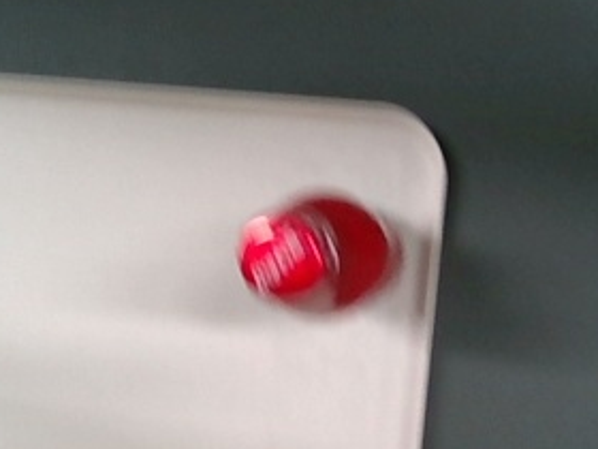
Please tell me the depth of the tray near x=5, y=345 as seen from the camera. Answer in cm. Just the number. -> 46.0
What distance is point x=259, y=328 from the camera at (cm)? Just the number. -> 43.8
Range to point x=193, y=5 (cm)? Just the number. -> 45.1
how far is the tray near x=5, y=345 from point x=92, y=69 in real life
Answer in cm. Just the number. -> 15.7
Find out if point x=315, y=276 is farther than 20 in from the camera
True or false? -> False.
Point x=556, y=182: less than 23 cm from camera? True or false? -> False.
